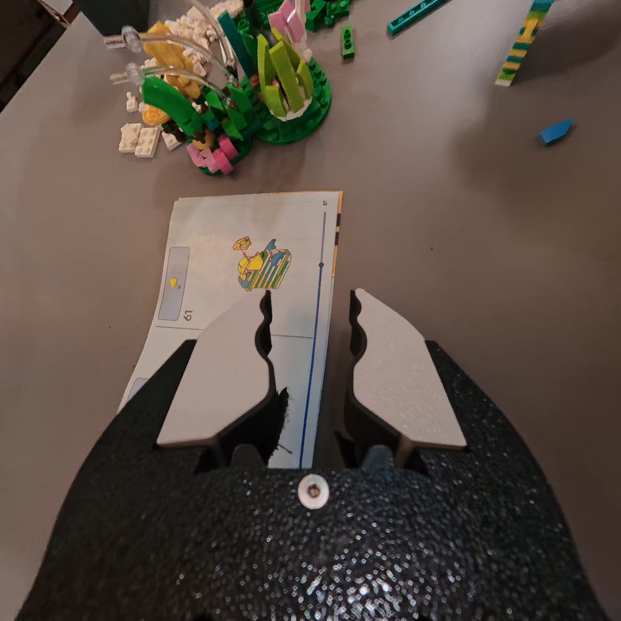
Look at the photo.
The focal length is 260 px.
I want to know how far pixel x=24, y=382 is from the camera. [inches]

8.1

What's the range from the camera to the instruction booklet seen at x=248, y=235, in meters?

0.180

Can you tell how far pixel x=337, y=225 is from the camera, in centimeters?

16.7

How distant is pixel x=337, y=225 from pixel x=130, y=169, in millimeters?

185

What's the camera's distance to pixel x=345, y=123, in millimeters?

177

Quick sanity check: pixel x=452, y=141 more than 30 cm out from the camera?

no

